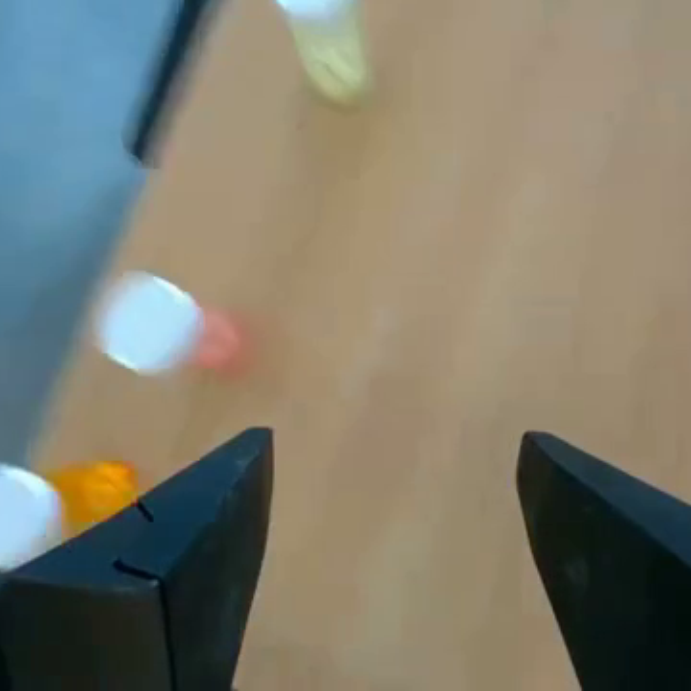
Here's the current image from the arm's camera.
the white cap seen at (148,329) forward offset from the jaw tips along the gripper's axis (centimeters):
6.7
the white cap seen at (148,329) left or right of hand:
left
